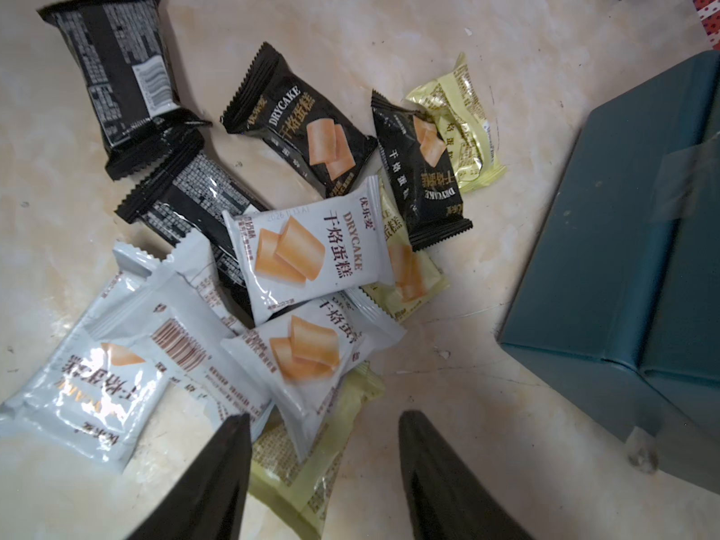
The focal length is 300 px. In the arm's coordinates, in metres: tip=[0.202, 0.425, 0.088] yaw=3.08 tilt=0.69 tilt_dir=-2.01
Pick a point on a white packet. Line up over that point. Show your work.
White packet: pixel (297, 365)
Spot straight below the gripper: (302, 413)
Offset right in the picture: about -0.001 m
Offset up in the picture: about 0.017 m
Picture right, in the arm's axes = (cos(yaw), sin(yaw)) = (cos(3.08), sin(3.08)) = (-0.998, 0.062)
Picture up, in the arm's axes = (-sin(yaw), cos(yaw)) = (-0.062, -0.998)
Move = offset right * picture right + offset up * picture up = -0.001 * (-0.998, 0.062) + 0.017 * (-0.062, -0.998) = (0.000, -0.017) m
Goal = tip + move = (0.202, 0.425) + (0.000, -0.017) = (0.202, 0.408) m
Length of the move = sqrt(0.000^2 + (-0.017)^2) = 0.017 m
Lined up before moving (within 0.02 m)? 0.017 < 0.02, so yes
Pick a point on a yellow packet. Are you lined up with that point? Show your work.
Yellow packet: pixel (297, 472)
Spot straight below the gripper: (302, 413)
Offset right in the picture: about 0.004 m
Offset up in the picture: about -0.030 m
Picture right, in the arm's axes = (cos(yaw), sin(yaw)) = (cos(3.08), sin(3.08)) = (-0.998, 0.062)
Picture up, in the arm's axes = (-sin(yaw), cos(yaw)) = (-0.062, -0.998)
Move = offset right * picture right + offset up * picture up = 0.004 * (-0.998, 0.062) + (-0.030) * (-0.062, -0.998) = (-0.002, 0.030) m
Goal = tip + move = (0.202, 0.425) + (-0.002, 0.030) = (0.200, 0.455) m
Length of the move = sqrt((-0.002)^2 + 0.030^2) = 0.030 m
Lined up (within 0.02 m)? 0.030 >= 0.02, so no
